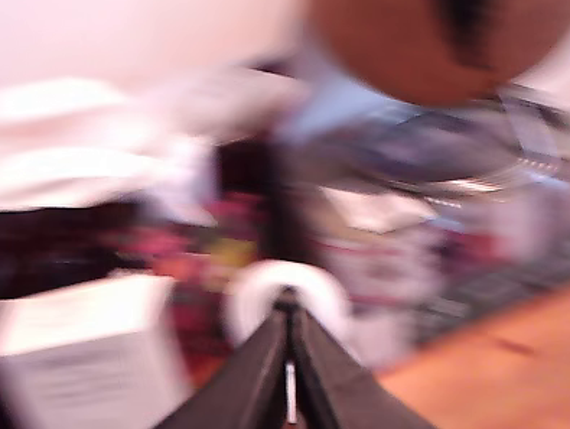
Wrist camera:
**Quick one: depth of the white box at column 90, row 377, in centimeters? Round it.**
41 cm.

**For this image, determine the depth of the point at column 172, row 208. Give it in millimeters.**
507 mm.

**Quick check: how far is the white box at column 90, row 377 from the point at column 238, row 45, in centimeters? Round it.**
34 cm.

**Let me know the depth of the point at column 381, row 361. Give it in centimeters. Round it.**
54 cm.

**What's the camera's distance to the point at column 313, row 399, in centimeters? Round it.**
10 cm.

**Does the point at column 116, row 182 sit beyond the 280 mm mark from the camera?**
Yes.

